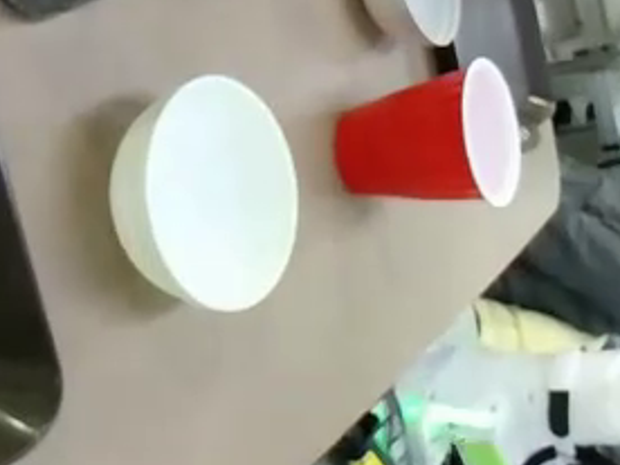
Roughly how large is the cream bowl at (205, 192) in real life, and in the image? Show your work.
Real size ≈ 10.6 cm
Edge pixels: (203, 77), (203, 306)
Apparent size = 306 − 77 = 229 px
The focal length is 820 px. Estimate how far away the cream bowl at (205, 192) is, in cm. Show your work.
Distance = focal length × real size / apparent size = 820 × 10.6 / 229 = 38.0 cm
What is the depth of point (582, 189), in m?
1.588
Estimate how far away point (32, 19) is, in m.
0.363
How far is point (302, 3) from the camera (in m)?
0.551
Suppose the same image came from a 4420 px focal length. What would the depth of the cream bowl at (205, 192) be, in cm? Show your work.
Distance = focal length × real size / apparent size = 4420 × 10.6 / 229 = 204.6 cm
